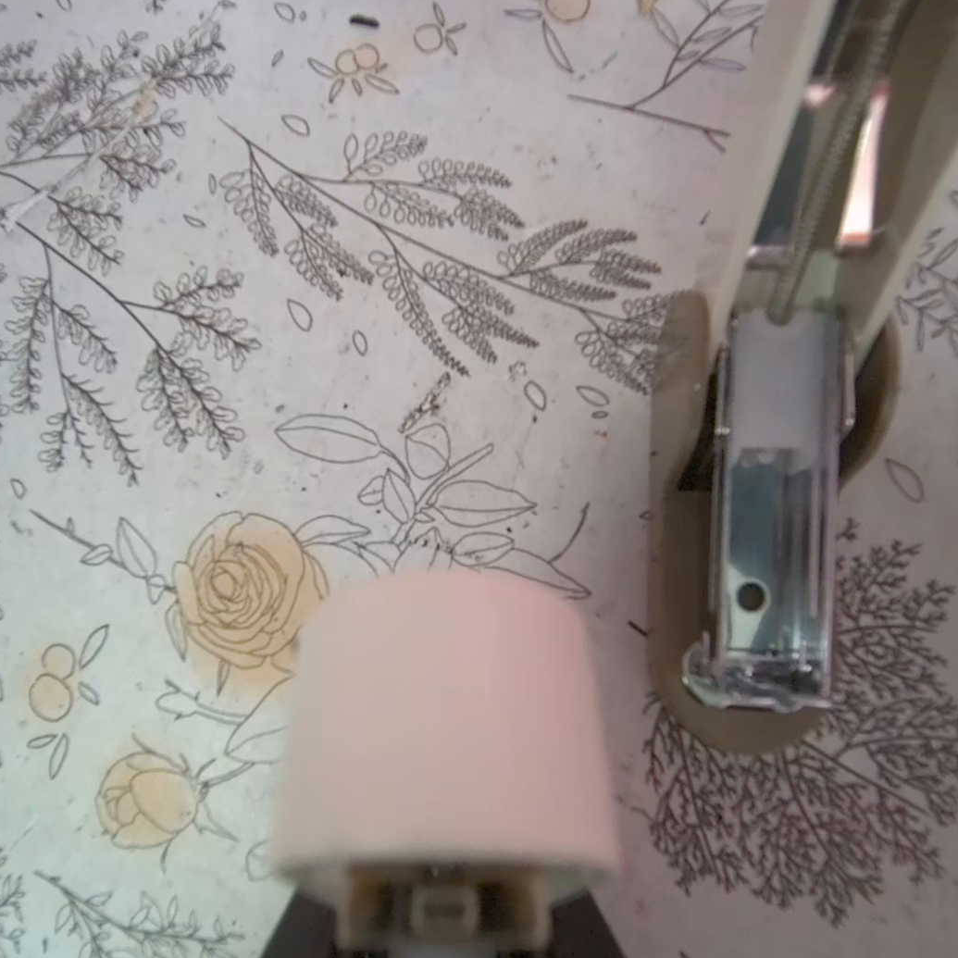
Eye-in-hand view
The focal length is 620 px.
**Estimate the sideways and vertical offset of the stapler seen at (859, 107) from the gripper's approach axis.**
4.5 cm to the right and 9.5 cm up

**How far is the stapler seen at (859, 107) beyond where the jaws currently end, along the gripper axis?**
1.6 cm

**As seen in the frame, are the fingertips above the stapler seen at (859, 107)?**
no

